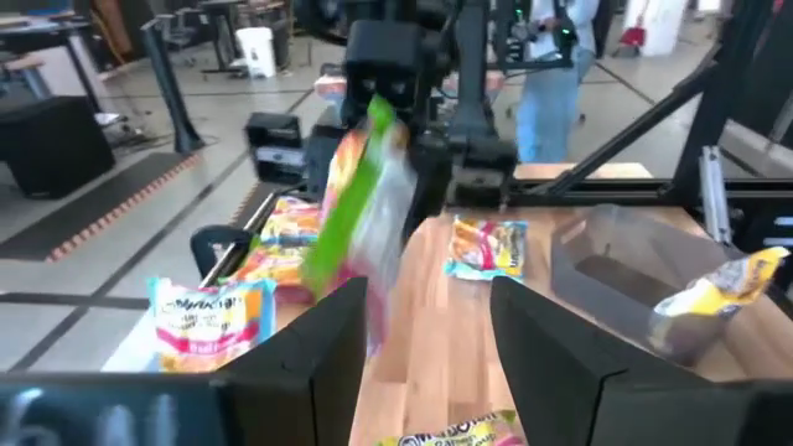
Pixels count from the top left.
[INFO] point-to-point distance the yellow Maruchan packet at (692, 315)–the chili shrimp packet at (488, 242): 10 inches
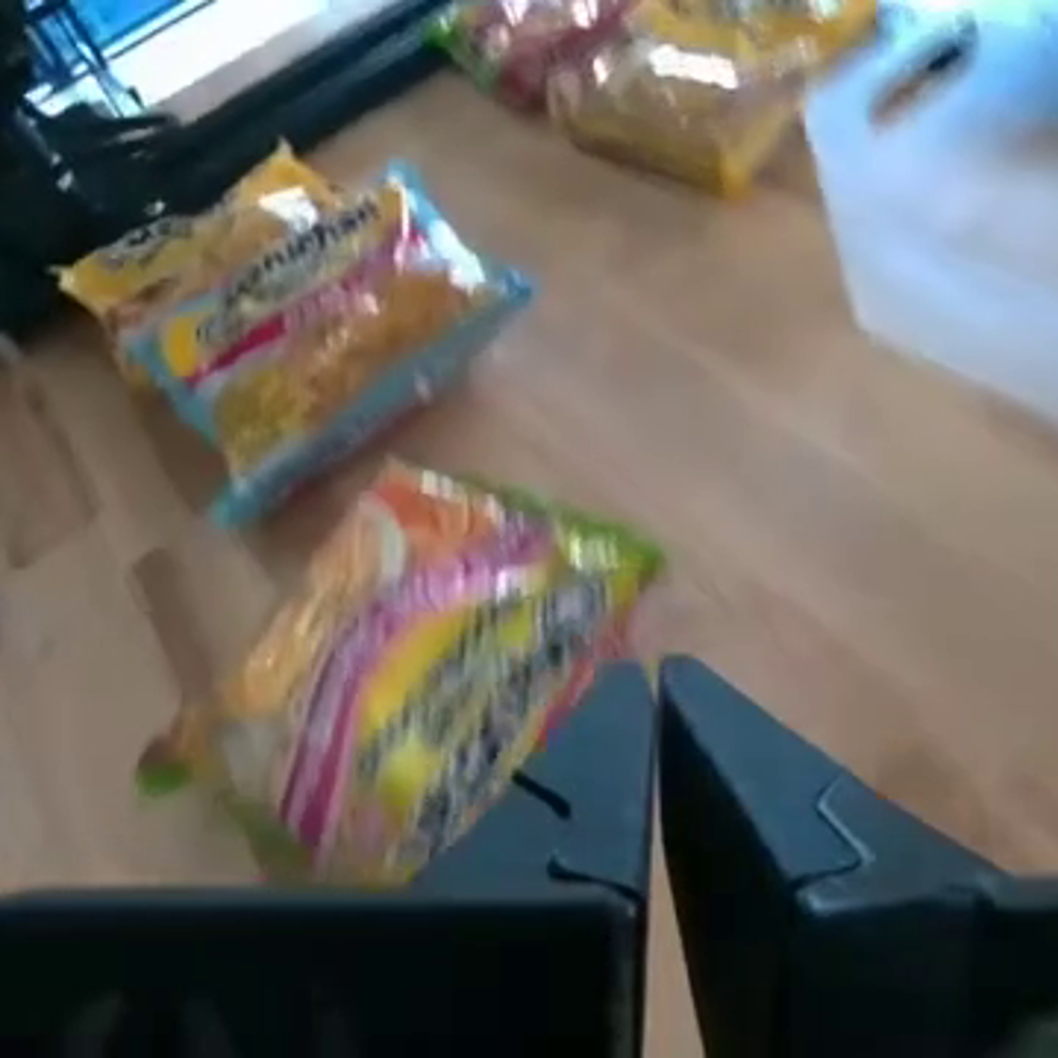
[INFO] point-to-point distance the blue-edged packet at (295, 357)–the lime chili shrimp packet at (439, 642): 6 inches
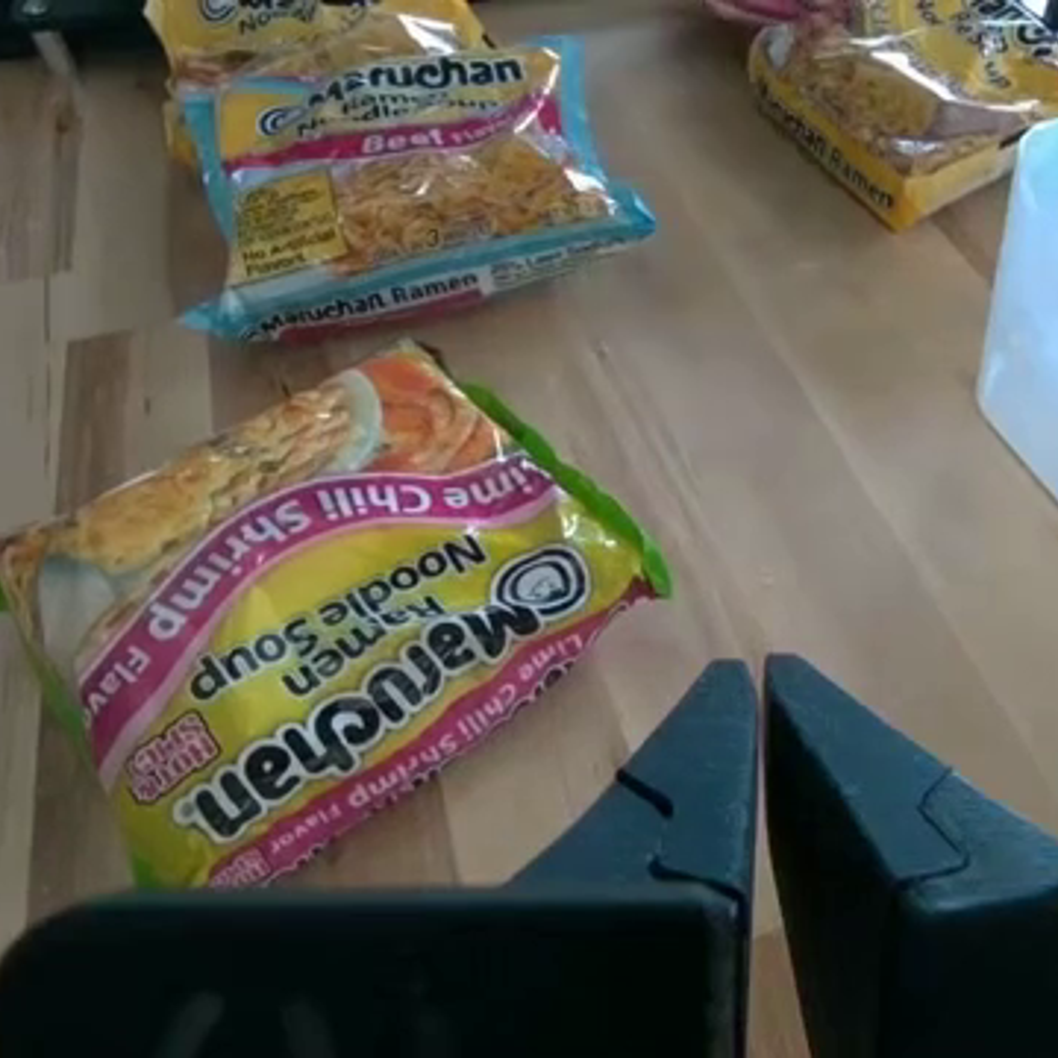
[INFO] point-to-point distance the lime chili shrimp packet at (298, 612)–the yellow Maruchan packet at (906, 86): 11 inches
